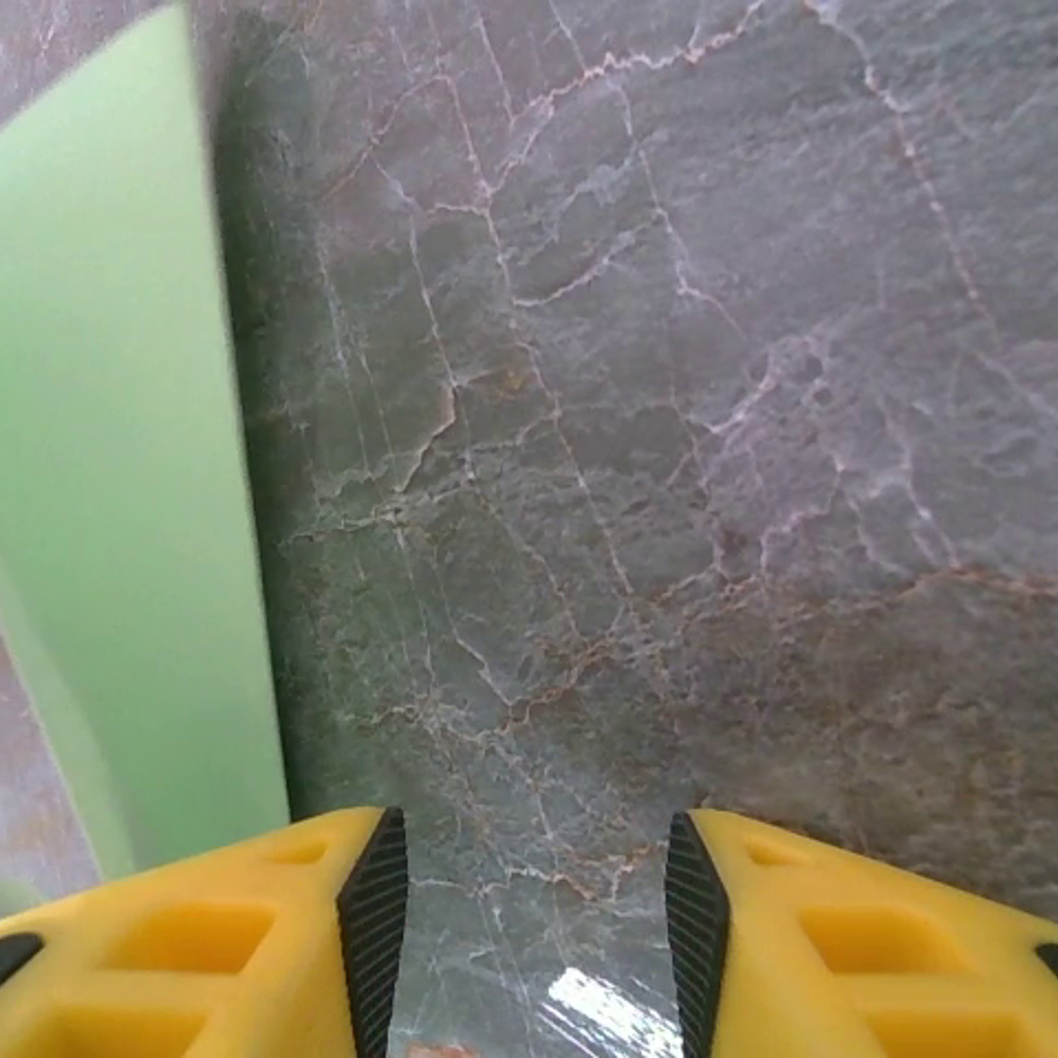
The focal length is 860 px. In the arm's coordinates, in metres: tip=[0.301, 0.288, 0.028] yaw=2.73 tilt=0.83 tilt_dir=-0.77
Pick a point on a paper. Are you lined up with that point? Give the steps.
Paper: pixel (34, 314)
Spot straight below the gripper: (615, 804)
Offset right in the picture ≈ -0.148 m
Offset up in the picture ≈ 0.061 m
Picture right, in the arm's axes = (cos(yaw), sin(yaw)) = (cos(2.73), sin(2.73)) = (-0.916, 0.400)
Picture up, in the arm's axes = (-sin(yaw), cos(yaw)) = (-0.400, -0.916)
Move = offset right * picture right + offset up * picture up = -0.148 * (-0.916, 0.400) + 0.061 * (-0.400, -0.916) = (0.111, -0.115) m
Target = tip + move = (0.301, 0.288) + (0.111, -0.115) = (0.412, 0.173) m
Length of the move = sqrt(0.111^2 + (-0.115)^2) = 0.160 m
Lined up (within 0.02 m)? 0.160 >= 0.02, so no
